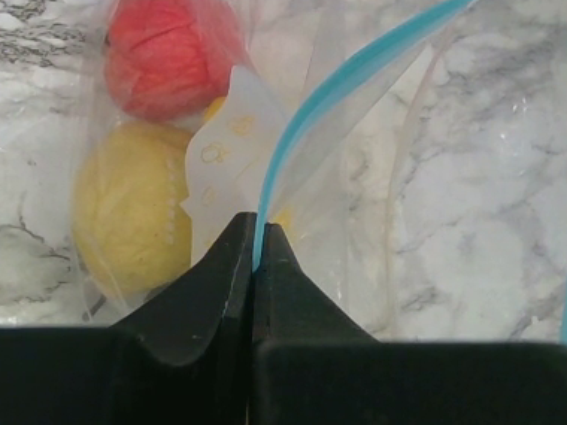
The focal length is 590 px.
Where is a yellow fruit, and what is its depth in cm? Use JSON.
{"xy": [132, 224], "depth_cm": 25.2}
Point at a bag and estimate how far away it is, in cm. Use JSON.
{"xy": [324, 58], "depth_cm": 34.1}
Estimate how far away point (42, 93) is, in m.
0.29
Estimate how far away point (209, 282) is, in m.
0.10
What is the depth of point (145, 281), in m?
0.26
